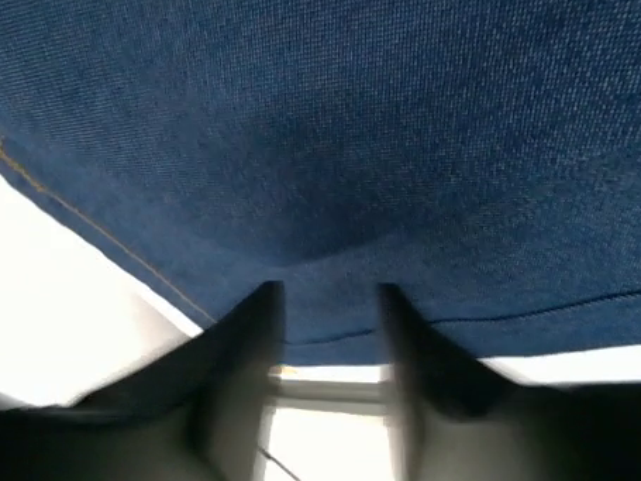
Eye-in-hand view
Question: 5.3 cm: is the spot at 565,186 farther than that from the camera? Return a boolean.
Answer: True

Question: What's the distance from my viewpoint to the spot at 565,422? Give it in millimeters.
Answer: About 32 mm

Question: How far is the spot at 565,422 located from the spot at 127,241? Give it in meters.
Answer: About 0.222 m

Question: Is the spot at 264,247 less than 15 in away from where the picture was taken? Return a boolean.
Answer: True

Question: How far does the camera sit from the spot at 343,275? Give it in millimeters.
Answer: About 180 mm

